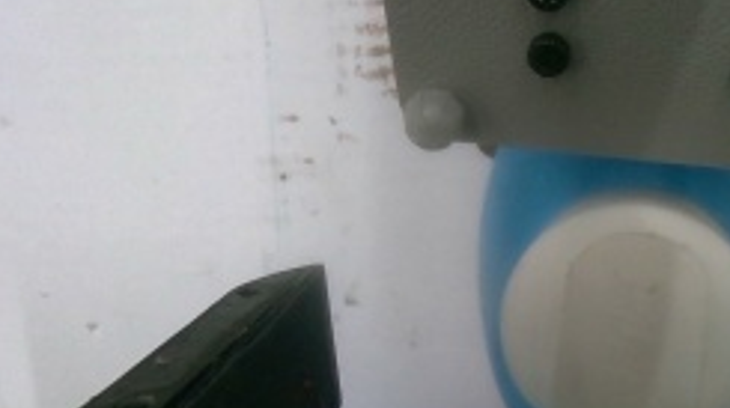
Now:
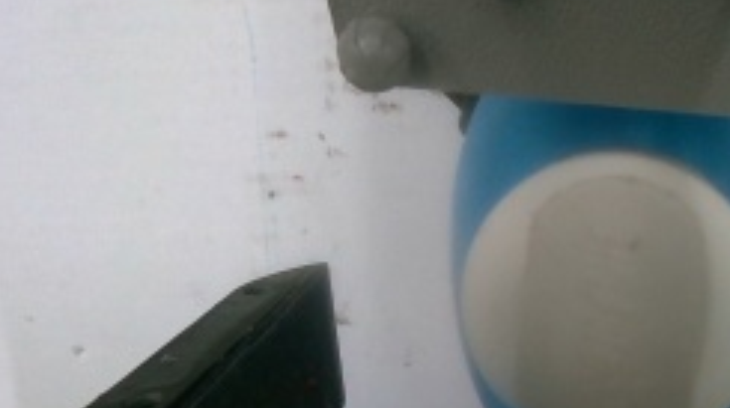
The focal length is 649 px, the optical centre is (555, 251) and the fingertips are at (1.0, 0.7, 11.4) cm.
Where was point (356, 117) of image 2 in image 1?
[367, 102]
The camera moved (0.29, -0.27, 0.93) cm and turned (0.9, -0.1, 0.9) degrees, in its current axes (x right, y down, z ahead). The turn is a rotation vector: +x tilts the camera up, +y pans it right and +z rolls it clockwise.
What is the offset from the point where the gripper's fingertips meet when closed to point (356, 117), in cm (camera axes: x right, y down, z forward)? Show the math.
In image 1: (367, 102)
Lens distortion: small, but there's too little parallax to triangulate reliably
Estimated depth ~ 33.2 cm
Right of the camera = (x - centre x) * depth / focal length = (356 - 555) * 33.2 / 649 = -10.2 cm
Down from the camera = (y - centre y) * depth / focal length = (117 - 251) * 33.2 / 649 = -6.9 cm
From the fingertips = (right, down, depth) - fingertips = (-10.2, -6.9, 33.2) - (1.0, 0.7, 11.4) = (-11.2, -7.6, 21.8) cm
Is that point where the fingertips would close? no
